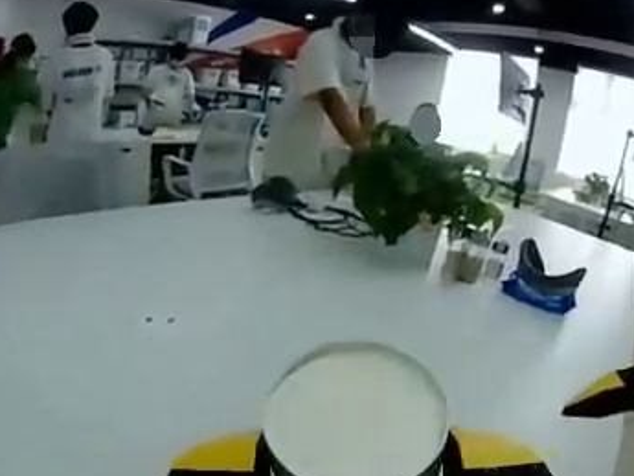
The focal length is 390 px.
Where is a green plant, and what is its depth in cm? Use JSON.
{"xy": [403, 182], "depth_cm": 77.6}
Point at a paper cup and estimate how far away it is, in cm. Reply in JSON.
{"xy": [353, 427], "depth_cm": 9.1}
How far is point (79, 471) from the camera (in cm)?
25.0
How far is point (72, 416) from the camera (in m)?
0.31
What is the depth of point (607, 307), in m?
0.84
